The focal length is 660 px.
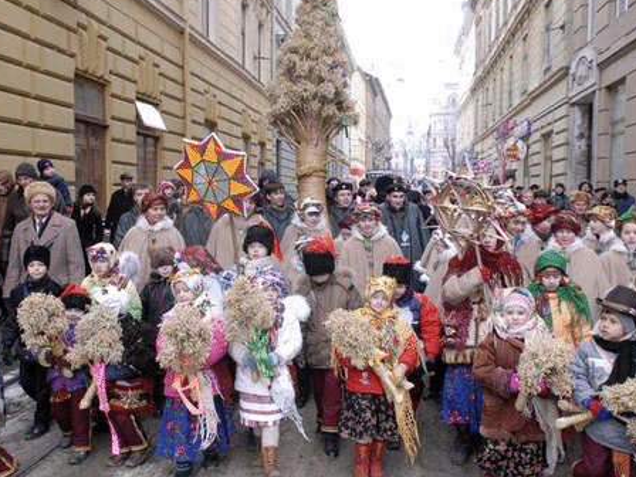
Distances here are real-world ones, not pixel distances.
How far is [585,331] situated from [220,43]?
56.3ft

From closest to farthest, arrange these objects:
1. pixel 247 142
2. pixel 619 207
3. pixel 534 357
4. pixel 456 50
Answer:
1. pixel 534 357
2. pixel 619 207
3. pixel 247 142
4. pixel 456 50

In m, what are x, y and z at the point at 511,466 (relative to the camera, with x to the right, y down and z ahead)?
(1.19, 1.41, 4.07)

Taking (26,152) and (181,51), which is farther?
(181,51)

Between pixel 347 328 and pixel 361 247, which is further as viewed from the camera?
pixel 361 247

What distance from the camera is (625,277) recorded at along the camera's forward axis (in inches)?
232

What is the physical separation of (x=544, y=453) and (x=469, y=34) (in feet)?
170

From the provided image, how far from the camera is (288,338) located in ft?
14.5

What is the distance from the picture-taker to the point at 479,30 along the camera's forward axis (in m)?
43.6

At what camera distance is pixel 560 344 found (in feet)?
11.9

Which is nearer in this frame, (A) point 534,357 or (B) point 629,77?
(A) point 534,357

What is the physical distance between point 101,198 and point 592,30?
13.7m

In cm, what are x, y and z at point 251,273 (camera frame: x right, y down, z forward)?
(-47, 25, 469)

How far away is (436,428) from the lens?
5403 millimetres

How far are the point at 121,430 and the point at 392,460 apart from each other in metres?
1.96

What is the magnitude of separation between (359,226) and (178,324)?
2737 millimetres

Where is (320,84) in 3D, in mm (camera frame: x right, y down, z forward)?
(31, -2301, 9927)

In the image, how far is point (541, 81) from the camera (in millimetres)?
23359

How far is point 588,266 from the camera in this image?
5.66m

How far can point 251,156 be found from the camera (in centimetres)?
2394

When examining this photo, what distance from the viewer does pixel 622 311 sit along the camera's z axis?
3.63 metres

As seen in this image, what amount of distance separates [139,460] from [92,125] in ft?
28.4

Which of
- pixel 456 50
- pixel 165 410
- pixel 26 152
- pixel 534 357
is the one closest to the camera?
pixel 534 357
